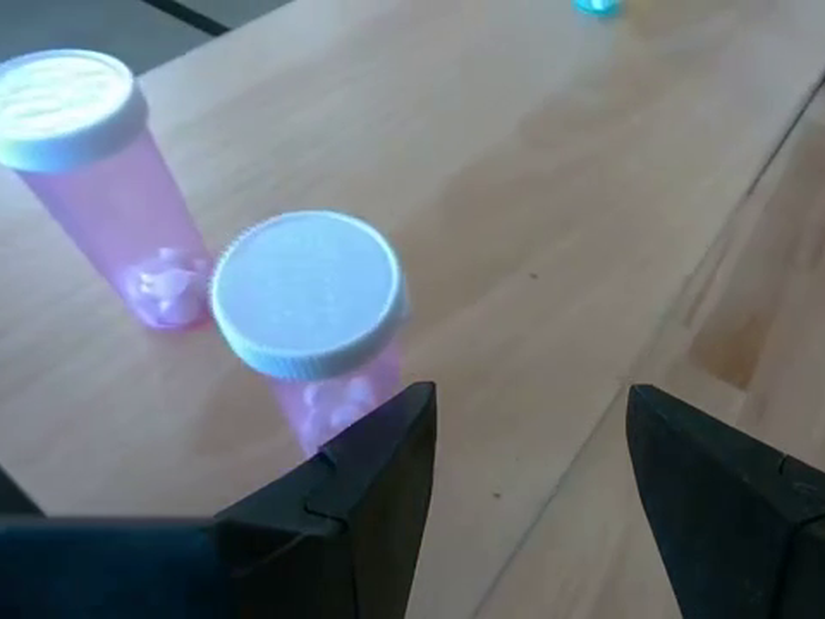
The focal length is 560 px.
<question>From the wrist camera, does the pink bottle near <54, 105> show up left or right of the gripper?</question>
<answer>Easy: left.</answer>
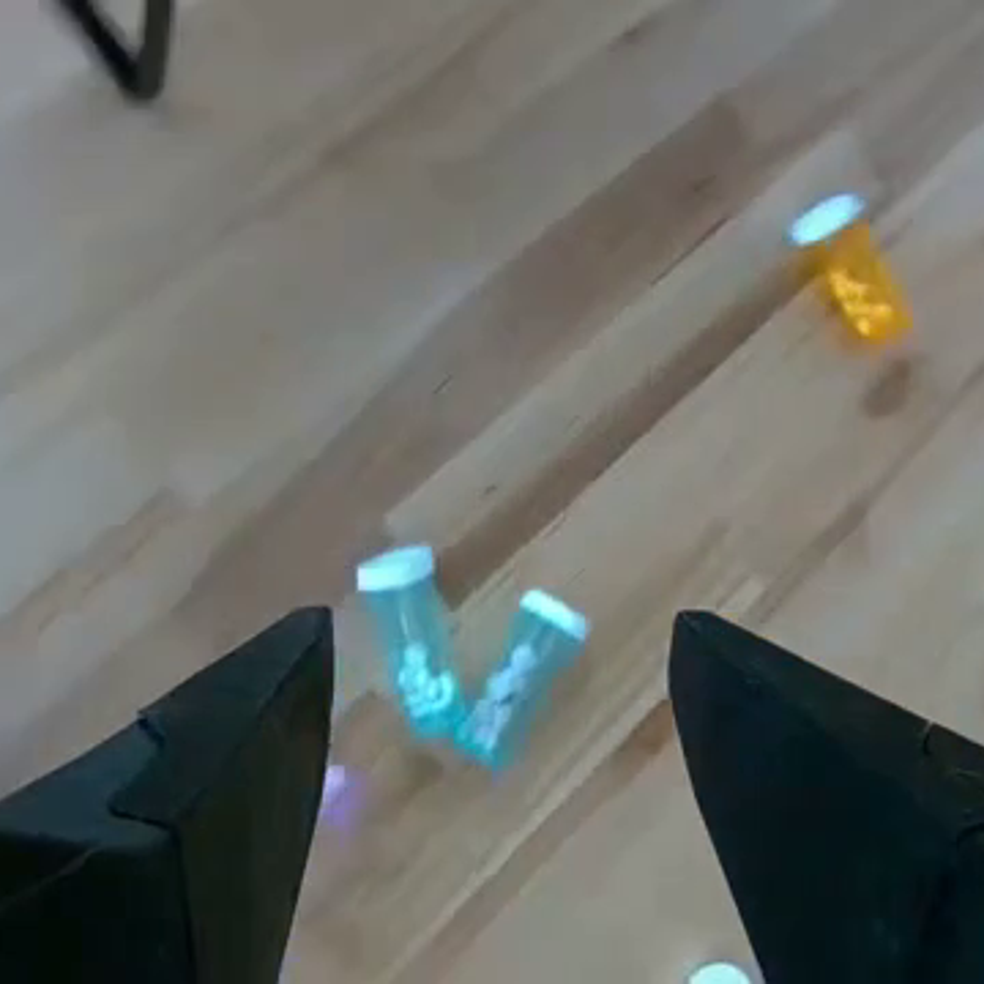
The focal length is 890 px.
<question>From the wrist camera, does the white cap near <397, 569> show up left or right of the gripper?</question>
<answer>Easy: left.</answer>
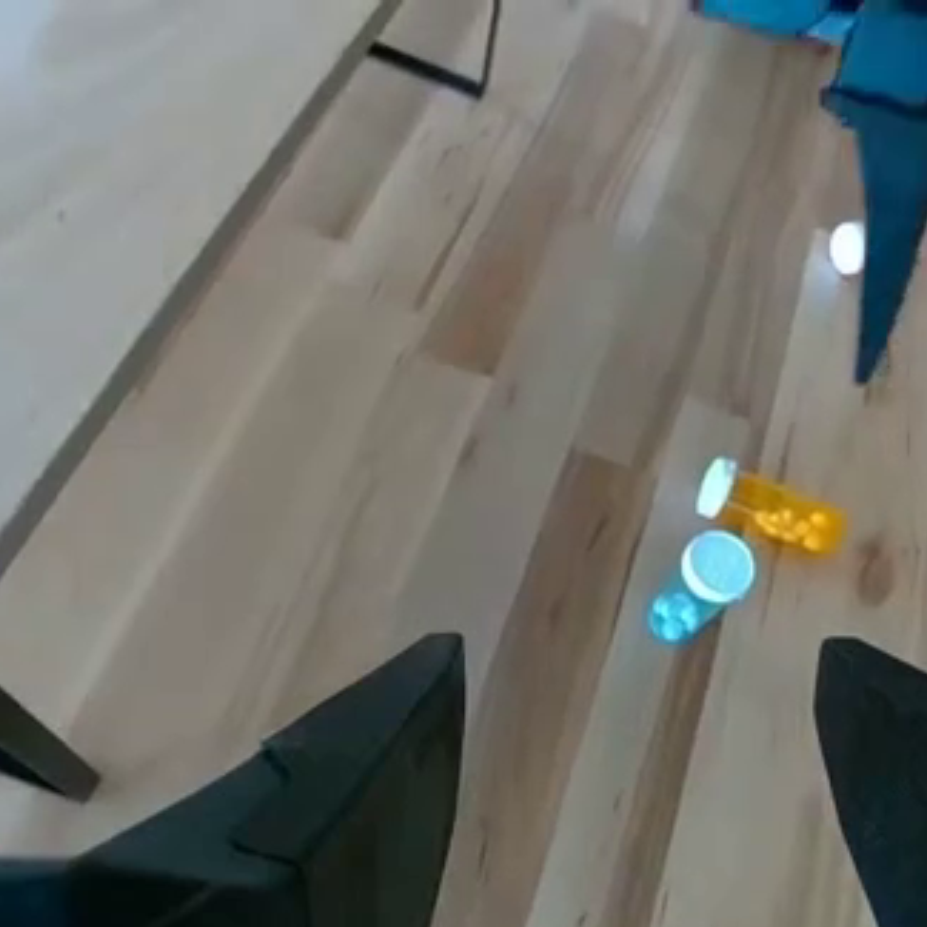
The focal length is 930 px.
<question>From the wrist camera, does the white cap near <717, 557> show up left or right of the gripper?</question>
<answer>Easy: right.</answer>
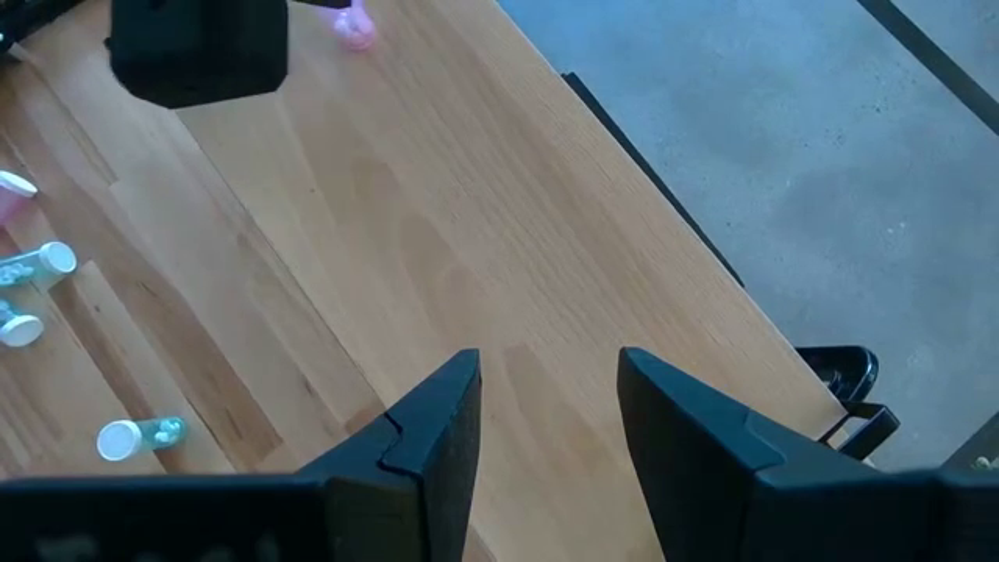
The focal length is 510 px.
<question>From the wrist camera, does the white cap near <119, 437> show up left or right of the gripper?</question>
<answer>Easy: left.</answer>
